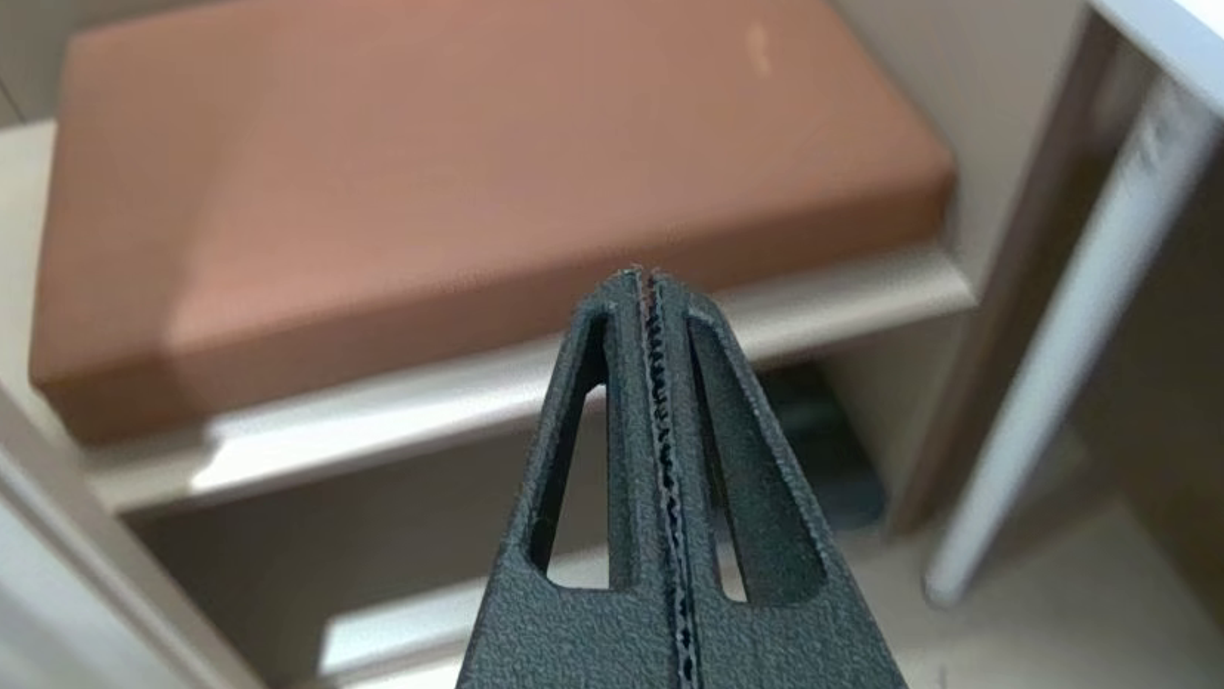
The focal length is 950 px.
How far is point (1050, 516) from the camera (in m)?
1.073
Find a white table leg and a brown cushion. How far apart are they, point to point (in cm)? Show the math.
White table leg: pixel (1168, 150), depth ≈ 55.5 cm
Brown cushion: pixel (373, 154), depth ≈ 75.5 cm
Gap in the image plane ≈ 50.7 cm
Depth gap = 75.5 − 55.5 = 20.0 cm
Total distance = √(gap in the image plane² + depth gap²) = √(50.7² + 20.0²) = 54.5 cm
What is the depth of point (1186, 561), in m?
1.039
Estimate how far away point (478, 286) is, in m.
0.678
